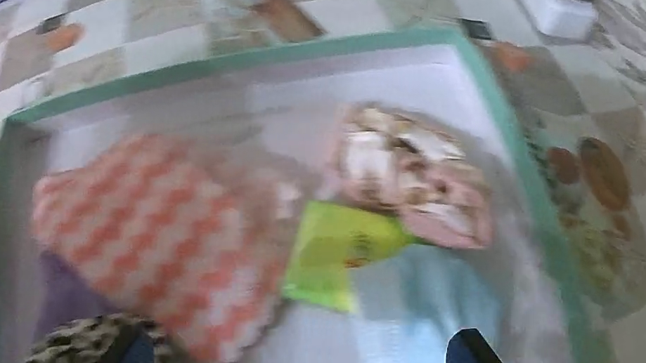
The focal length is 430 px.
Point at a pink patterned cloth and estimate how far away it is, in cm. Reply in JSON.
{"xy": [414, 168], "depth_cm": 19.5}
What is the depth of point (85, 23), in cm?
30.0
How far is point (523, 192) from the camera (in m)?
0.206
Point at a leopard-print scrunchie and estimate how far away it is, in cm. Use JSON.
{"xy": [63, 350], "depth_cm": 15.6}
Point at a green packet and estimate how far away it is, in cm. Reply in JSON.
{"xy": [331, 253], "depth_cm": 18.7}
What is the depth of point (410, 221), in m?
0.184
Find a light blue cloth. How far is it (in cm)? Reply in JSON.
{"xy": [422, 337], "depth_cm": 16.0}
